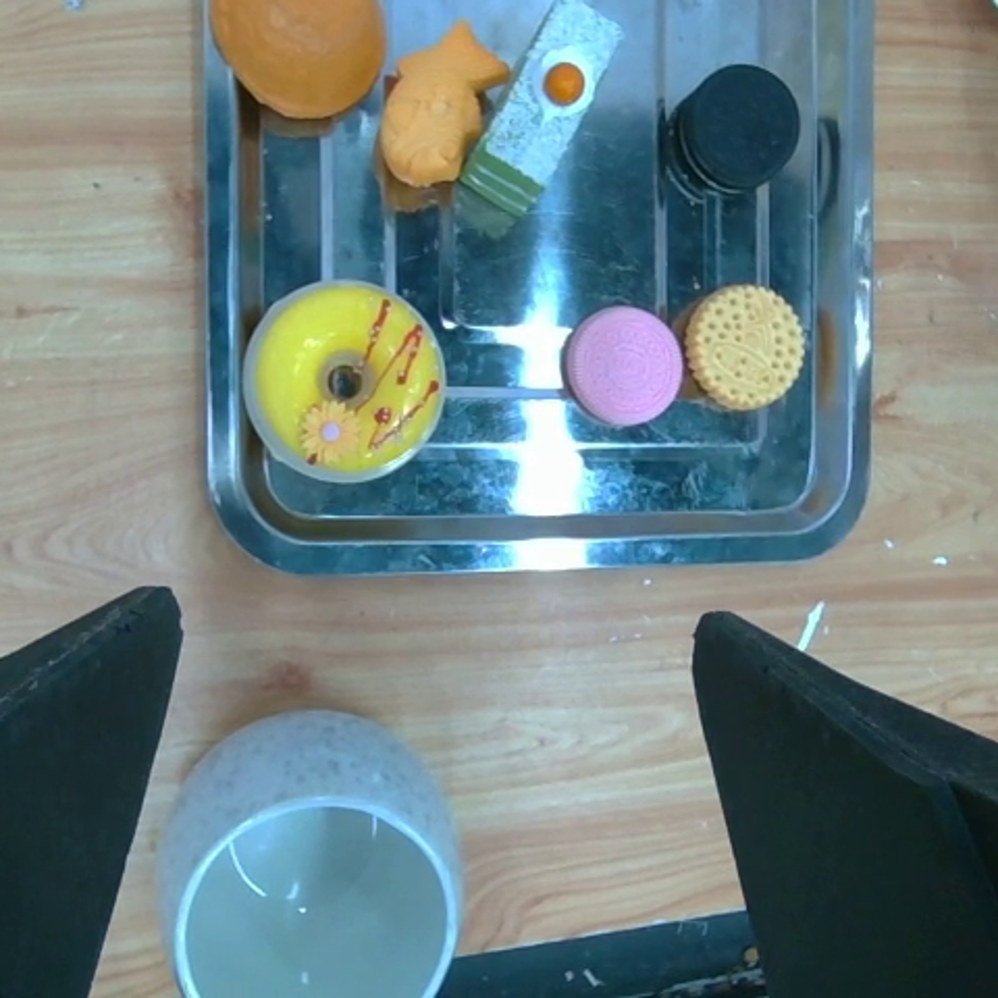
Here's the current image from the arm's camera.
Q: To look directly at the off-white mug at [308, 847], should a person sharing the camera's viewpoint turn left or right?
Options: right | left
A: left
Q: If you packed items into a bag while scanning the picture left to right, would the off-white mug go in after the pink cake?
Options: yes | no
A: no
